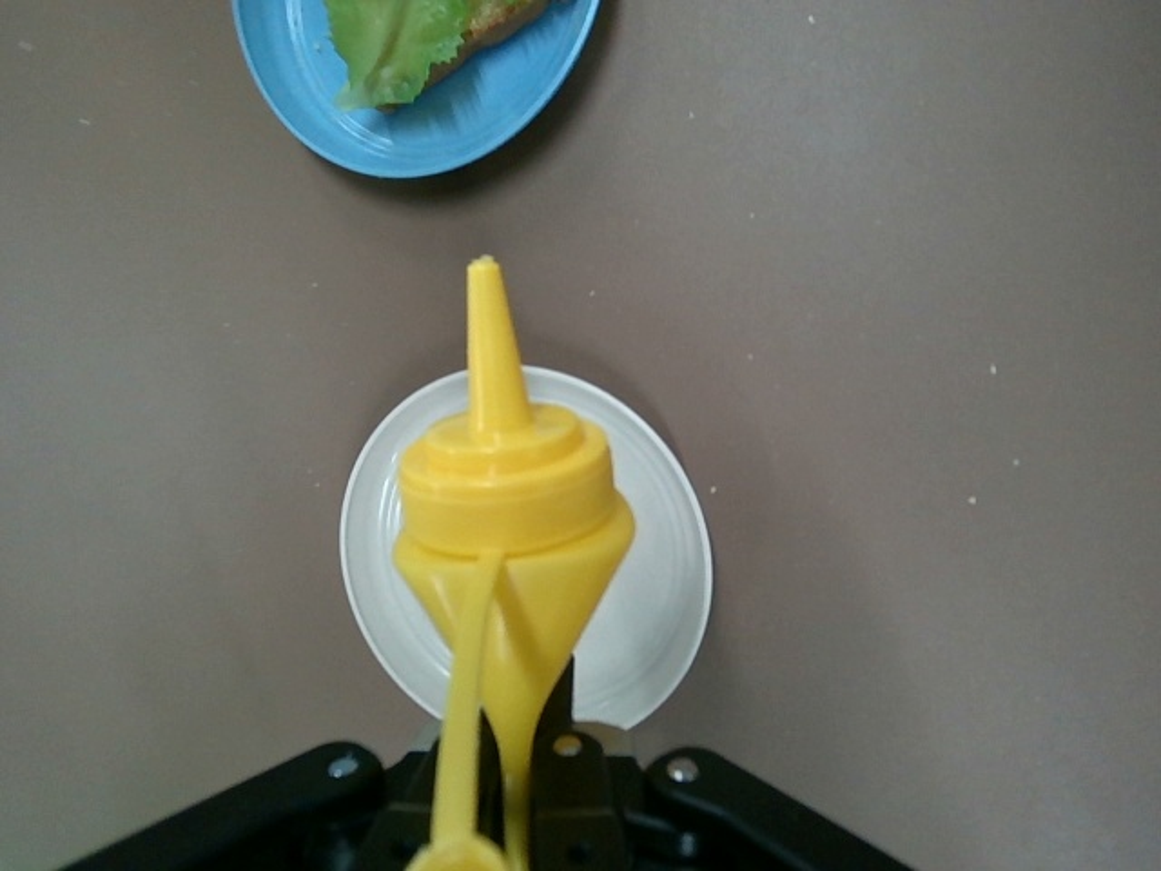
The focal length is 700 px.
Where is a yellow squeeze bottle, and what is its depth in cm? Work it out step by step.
Location: (514, 539)
Edges: (394, 558), (614, 572)
Span in pixels = √((614 − 394)² + (572 − 558)²) = 220 px
True span ≈ 4.0 cm
Depth = focal length × true span / span in pixels = 700 × 4.0 / 220 = 12.7 cm
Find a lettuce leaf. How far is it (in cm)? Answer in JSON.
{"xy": [389, 40], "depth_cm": 33.2}
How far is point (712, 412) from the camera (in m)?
0.342
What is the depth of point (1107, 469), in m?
0.298
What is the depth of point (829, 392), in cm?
32.7
